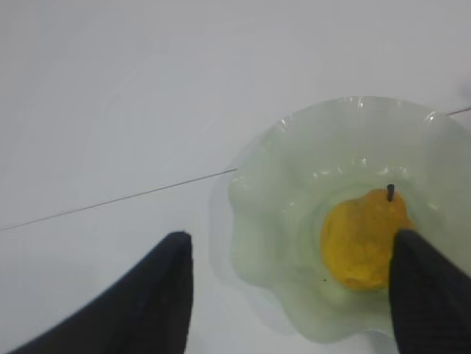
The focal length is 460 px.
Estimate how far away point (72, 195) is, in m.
0.475
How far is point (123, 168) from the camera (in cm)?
48.8
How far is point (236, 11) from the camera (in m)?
0.629
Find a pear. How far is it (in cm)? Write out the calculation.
Pixel: (358, 241)
Edges: (323, 261), (413, 225)
Apparent size = sqrt((413 - 323)**2 + (261 - 225)**2) = 97 px
Physical size ~ 7.1 cm
Depth = focal length * physical size / apparent size = 460 * 7.1 / 97 = 33.7 cm
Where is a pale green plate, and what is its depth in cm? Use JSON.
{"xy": [262, 176], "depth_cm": 40.5}
